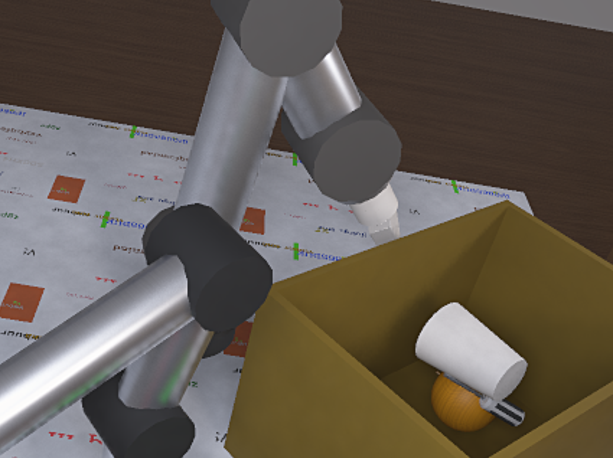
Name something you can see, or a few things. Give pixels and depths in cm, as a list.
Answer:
- cup (470, 352): 91.9 cm

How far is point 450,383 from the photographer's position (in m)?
0.98

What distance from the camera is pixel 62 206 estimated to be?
48.57 inches

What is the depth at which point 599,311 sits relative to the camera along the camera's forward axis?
986mm

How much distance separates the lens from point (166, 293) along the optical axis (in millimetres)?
579

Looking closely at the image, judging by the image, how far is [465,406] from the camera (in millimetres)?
972

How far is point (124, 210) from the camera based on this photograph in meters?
1.26

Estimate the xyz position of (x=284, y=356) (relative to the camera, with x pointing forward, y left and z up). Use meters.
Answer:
(0.800, 0.020, -0.118)

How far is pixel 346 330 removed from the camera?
939 mm

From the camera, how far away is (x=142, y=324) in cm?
56.9
